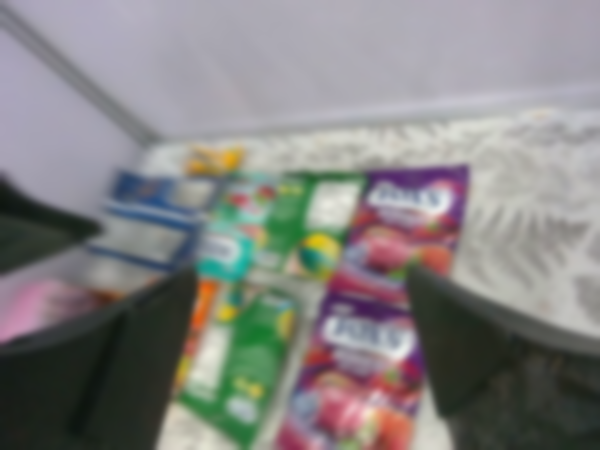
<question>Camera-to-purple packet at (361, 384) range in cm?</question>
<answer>about 35.3 cm</answer>
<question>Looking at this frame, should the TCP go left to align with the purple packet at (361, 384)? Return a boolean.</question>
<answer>false</answer>
